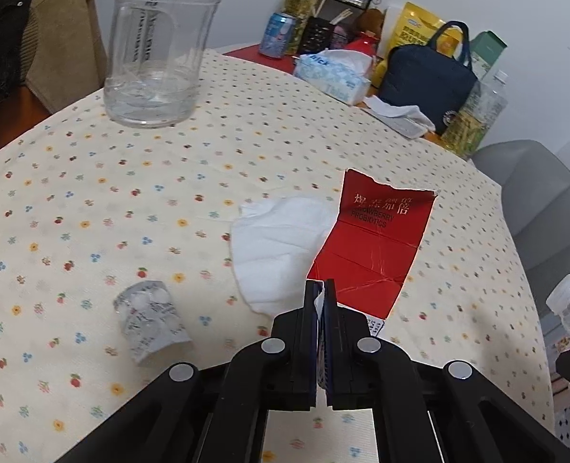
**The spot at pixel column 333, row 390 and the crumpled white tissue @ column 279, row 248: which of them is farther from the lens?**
the crumpled white tissue @ column 279, row 248

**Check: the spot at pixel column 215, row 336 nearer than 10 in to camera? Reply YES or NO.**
YES

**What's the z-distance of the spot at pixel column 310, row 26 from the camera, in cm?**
~68.1 cm

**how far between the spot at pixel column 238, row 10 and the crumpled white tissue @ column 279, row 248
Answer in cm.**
~101.8 cm

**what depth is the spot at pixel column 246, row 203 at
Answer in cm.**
~25.4 cm

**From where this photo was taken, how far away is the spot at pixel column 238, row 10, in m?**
~0.824 m

